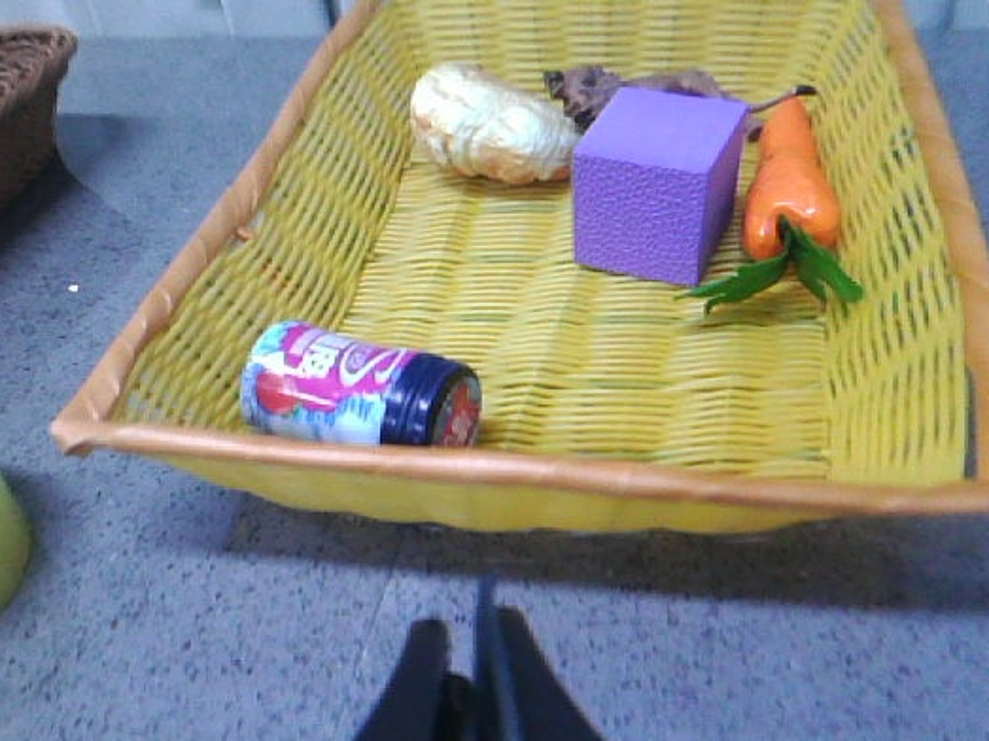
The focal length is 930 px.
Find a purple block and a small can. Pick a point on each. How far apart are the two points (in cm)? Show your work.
Purple block: at (655, 178), depth ≈ 39.3 cm
Small can: at (360, 384), depth ≈ 32.2 cm
Difference in the image plane ≈ 14.8 cm
Depth difference = 39.3 − 32.2 = 7.1 cm
Total distance = √(difference in the image plane² + depth difference²) = √(14.8² + 7.1²) = 16.4 cm
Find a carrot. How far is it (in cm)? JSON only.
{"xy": [789, 178], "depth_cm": 40.7}
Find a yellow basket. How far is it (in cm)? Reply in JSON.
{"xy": [534, 465], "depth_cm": 26.7}
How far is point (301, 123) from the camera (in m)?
0.46
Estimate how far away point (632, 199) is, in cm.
40.4
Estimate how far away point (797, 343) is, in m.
0.39
